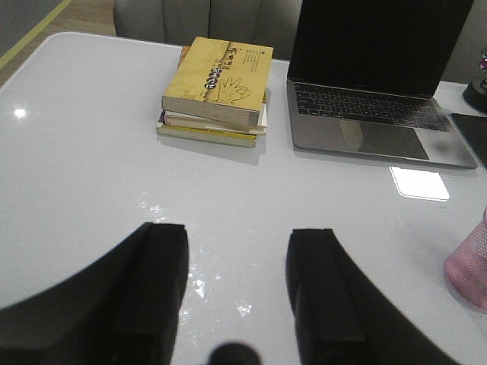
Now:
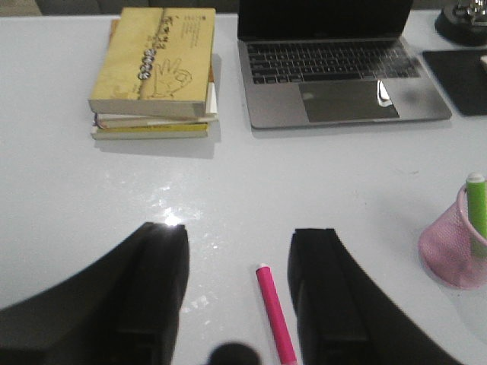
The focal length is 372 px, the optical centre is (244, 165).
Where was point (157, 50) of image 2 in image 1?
[222, 70]
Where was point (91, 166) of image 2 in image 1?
[150, 154]
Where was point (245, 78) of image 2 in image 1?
[291, 108]
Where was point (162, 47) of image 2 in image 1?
[226, 68]
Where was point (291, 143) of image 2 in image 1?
[328, 165]
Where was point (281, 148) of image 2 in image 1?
[319, 167]
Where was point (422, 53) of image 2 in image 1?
[451, 114]
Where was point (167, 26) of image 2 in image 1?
[231, 54]
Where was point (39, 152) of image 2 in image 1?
[108, 136]
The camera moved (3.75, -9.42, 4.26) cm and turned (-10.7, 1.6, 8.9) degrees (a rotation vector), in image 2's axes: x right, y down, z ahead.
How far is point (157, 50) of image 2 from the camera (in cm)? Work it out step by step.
Match in image 1: (222, 70)
Lens distortion: small
Without the rotation = (222, 70) rotated by (10.7, -1.6, -8.9) degrees = (189, -3)
Disparity in y = -3 − 50 = -53 px
Pixels from centre = -3 − 165 = -168 px
Depth = (focal length × move down − pixels from centre × move ahead) ÷ disparity = (372 × (-9.42) − (-168) × 4.26) ÷ (-53) = (-3504.24 − (-715.68)) ÷ (-53) = -2788.56 ÷ (-53) = 52.6 cm
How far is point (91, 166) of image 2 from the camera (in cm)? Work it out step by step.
Match in image 1: (150, 154)
Lens distortion: small
Without the rotation = (150, 154) rotated by (10.7, -1.6, -8.9) degrees = (131, 99)
Disparity in y = 99 − 166 = -67 px
Pixels from centre = 99 − 165 = -66 px
Depth = (focal length × move down − pixels from centre × move ahead) ÷ disparity = (372 × (-9.42) − (-66) × 4.26) ÷ (-67) = (-3504.24 − (-281.16)) ÷ (-67) = -3223.08 ÷ (-67) = 48.1 cm
